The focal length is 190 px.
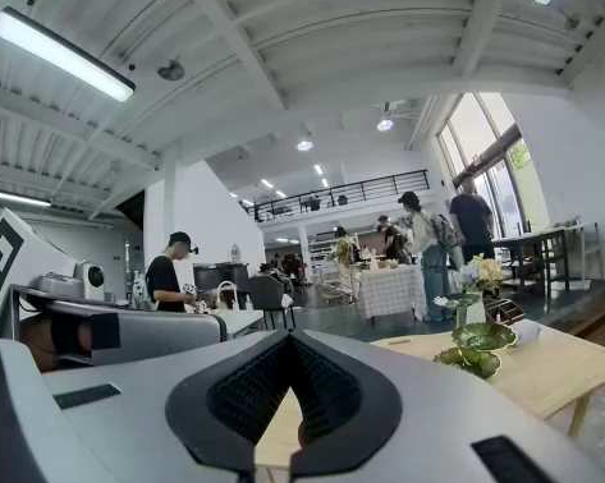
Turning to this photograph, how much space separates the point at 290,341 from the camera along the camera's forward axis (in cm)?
10.0

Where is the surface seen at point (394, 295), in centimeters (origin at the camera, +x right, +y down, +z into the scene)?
(107.6, 63.9, 212.2)

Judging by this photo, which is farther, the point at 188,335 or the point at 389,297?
the point at 389,297

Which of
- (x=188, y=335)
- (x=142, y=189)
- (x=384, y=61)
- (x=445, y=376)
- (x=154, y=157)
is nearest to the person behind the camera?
(x=445, y=376)

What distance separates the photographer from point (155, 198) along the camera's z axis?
7.878 feet

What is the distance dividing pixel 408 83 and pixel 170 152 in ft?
9.138

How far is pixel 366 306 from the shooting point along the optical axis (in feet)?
7.210

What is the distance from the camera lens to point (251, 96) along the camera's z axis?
1577 mm

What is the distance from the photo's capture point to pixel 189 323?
94mm

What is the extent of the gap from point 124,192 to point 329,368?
3.713m

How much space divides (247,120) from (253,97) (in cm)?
24.7

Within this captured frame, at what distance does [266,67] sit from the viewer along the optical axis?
1.291m

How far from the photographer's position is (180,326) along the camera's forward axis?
0.090 metres

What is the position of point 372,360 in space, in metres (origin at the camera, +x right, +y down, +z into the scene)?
(0.029, 0.049, 0.071)

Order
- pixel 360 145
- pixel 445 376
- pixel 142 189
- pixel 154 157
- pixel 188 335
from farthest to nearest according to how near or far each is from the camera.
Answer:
1. pixel 360 145
2. pixel 142 189
3. pixel 154 157
4. pixel 188 335
5. pixel 445 376

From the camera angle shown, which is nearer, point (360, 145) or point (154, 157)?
point (154, 157)

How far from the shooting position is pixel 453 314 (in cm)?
189.9

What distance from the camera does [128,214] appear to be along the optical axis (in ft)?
9.981

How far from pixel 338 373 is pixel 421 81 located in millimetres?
2316

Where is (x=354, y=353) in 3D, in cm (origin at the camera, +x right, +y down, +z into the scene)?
(2.4, 5.0, 7.9)

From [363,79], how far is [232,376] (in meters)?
2.208

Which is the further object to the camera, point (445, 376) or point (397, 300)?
point (397, 300)

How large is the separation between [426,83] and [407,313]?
2677mm
